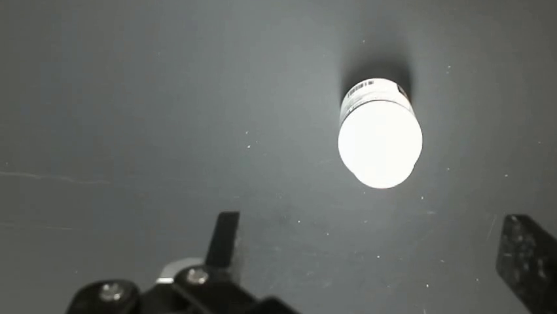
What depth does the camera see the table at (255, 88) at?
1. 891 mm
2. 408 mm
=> 2
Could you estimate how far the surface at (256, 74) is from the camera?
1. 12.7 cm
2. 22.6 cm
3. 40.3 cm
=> 3
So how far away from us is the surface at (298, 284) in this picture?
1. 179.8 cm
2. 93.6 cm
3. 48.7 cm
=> 3
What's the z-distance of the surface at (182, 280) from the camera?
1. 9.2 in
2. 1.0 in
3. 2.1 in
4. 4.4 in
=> 4
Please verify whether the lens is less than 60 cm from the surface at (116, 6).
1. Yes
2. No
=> 1
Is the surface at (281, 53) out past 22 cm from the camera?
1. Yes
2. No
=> 1
